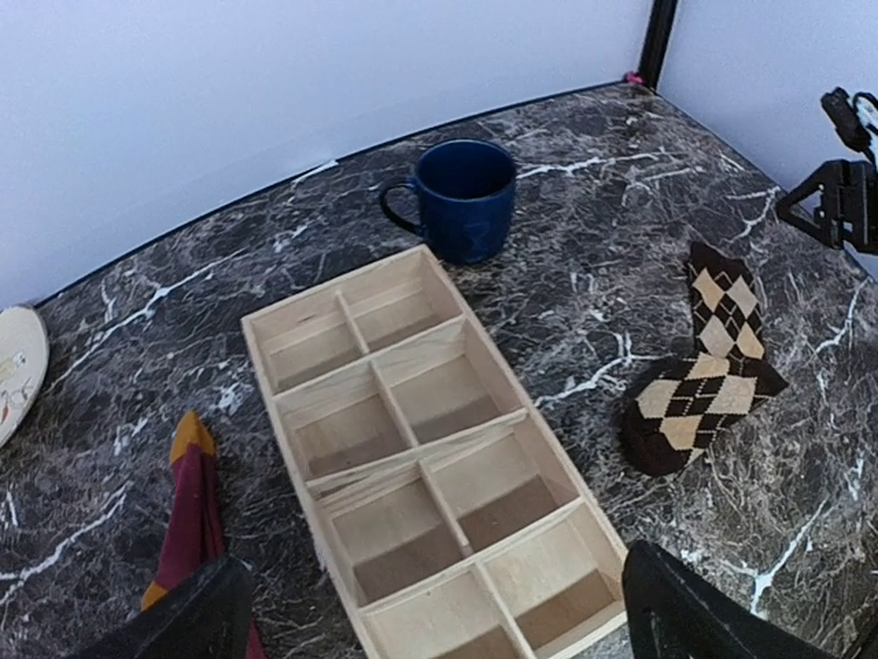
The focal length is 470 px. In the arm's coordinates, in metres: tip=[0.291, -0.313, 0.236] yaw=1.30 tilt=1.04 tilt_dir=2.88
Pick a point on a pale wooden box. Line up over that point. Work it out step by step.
Pale wooden box: pixel (464, 538)
Spot straight below the gripper: (441, 610)
Error right in the image: about 0.015 m
Error up in the image: about 0.045 m
Image right, in the arm's axes = (cos(yaw), sin(yaw)) = (cos(1.30), sin(1.30)) = (0.267, 0.964)
Image up, in the arm's axes = (-sin(yaw), cos(yaw)) = (-0.964, 0.267)
Move = error right * image right + error up * image up = 0.015 * (0.267, 0.964) + 0.045 * (-0.964, 0.267) = (-0.039, 0.026) m
Goal = tip + move = (0.291, -0.313) + (-0.039, 0.026) = (0.252, -0.287) m
Distance to move = sqrt((-0.039)^2 + 0.026^2) = 0.047 m
Lined up already (within 0.02 m)? 0.047 >= 0.02, so no
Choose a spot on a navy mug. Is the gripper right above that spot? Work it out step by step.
Navy mug: pixel (461, 181)
Spot straight below the gripper: (441, 610)
Error right in the image: about 0.029 m
Error up in the image: about 0.353 m
Image right, in the arm's axes = (cos(yaw), sin(yaw)) = (cos(1.30), sin(1.30)) = (0.267, 0.964)
Image up, in the arm's axes = (-sin(yaw), cos(yaw)) = (-0.964, 0.267)
Move = error right * image right + error up * image up = 0.029 * (0.267, 0.964) + 0.353 * (-0.964, 0.267) = (-0.333, 0.122) m
Goal = tip + move = (0.291, -0.313) + (-0.333, 0.122) = (-0.042, -0.191) m
Distance to move = sqrt((-0.333)^2 + 0.122^2) = 0.355 m
Lined up (within 0.02 m)? 0.355 >= 0.02, so no
